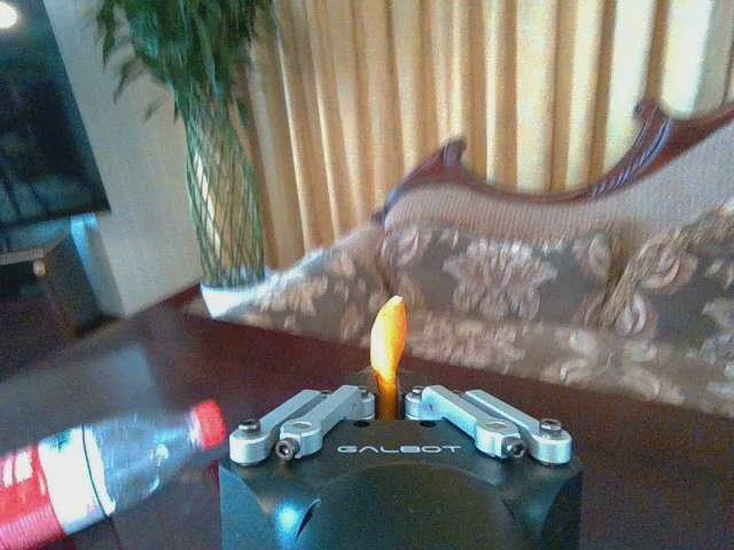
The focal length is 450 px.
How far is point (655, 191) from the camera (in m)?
1.27
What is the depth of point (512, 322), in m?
1.29
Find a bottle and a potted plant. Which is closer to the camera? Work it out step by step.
Bottle: at (87, 472), depth ~ 29.4 cm
Potted plant: at (192, 45), depth ~ 162.0 cm
Compare the depths: 29.4 < 162.0
Closer: bottle
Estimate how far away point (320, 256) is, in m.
1.46
